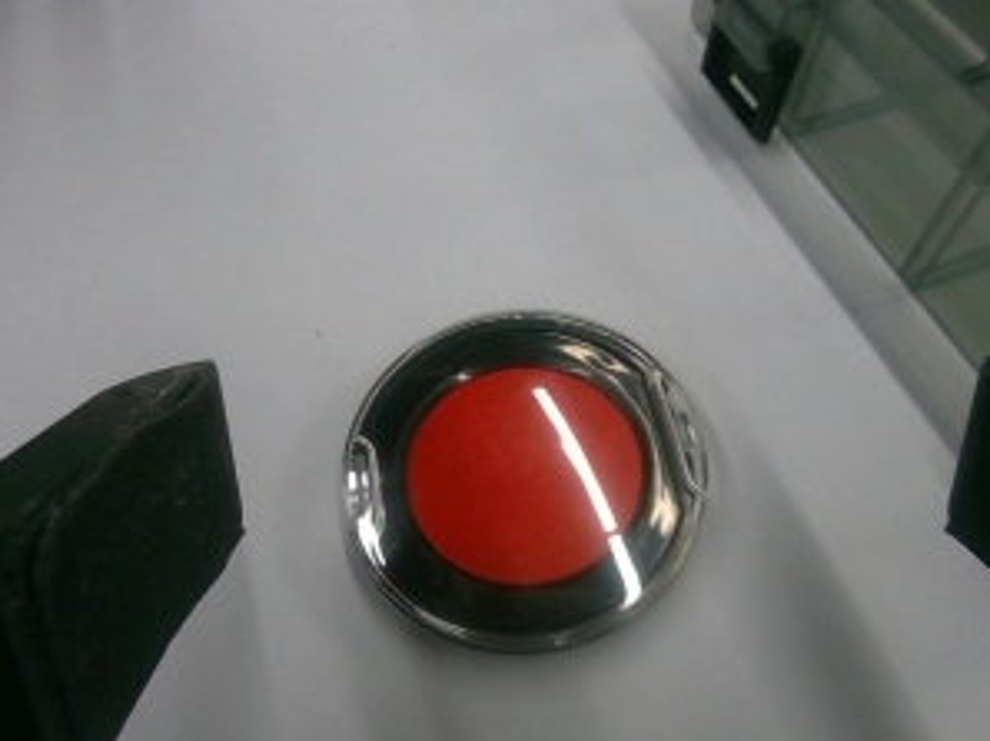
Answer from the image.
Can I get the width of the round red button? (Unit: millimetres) 40 millimetres
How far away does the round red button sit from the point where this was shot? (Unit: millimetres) 123 millimetres
